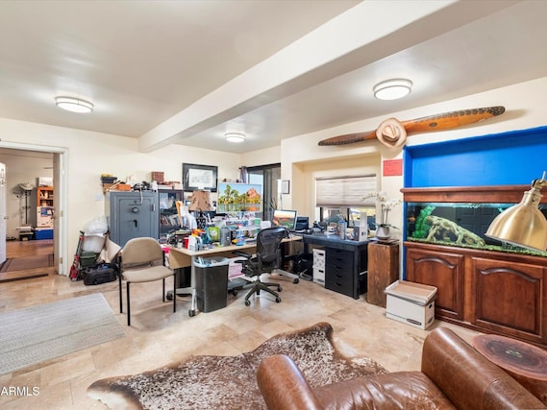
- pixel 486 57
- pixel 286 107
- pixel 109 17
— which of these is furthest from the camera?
pixel 286 107

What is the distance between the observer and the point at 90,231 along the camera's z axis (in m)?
4.59

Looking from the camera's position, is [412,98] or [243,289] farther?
[243,289]

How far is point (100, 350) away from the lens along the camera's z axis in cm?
242

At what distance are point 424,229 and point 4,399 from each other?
13.1 feet

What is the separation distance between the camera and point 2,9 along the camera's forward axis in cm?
177

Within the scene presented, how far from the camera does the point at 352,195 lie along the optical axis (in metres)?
4.62

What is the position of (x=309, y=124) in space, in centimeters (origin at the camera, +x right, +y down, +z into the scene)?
(56, -126, 424)

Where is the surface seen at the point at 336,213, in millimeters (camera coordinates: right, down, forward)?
(1158, 158, 4935)

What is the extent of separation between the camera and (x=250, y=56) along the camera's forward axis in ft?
7.53

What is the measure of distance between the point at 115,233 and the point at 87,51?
326 centimetres

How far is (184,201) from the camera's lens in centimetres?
582

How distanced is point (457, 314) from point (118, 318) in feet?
12.1

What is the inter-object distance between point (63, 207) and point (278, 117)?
157 inches

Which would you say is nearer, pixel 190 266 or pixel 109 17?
pixel 109 17

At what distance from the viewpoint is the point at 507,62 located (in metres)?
2.28

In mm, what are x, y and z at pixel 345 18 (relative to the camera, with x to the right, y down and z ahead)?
(464, -1197, 1740)

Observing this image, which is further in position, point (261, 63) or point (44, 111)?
point (44, 111)

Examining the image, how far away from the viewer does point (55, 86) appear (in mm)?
2935

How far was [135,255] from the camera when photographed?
10.8 ft

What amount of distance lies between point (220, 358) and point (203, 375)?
0.23 m

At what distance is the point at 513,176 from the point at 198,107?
3.62 m

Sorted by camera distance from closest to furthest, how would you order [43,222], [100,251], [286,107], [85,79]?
[85,79] < [286,107] < [100,251] < [43,222]
